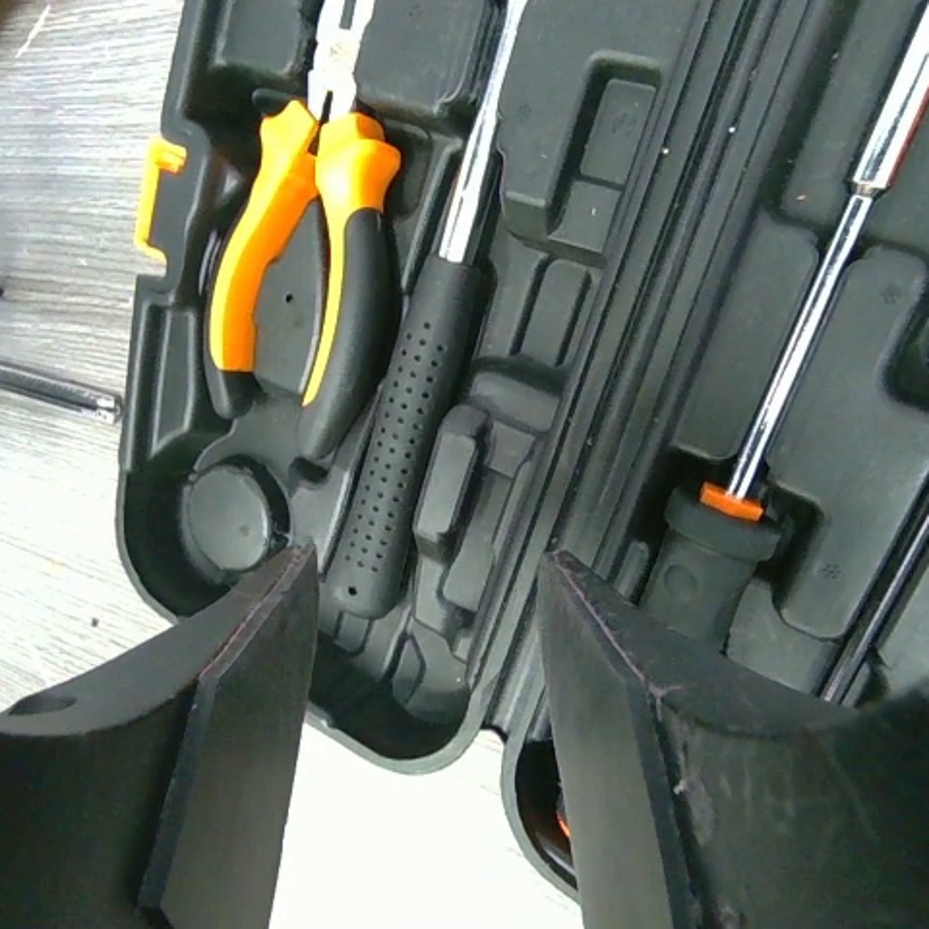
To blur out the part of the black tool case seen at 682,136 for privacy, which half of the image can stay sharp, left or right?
left
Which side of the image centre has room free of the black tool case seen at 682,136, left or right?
left
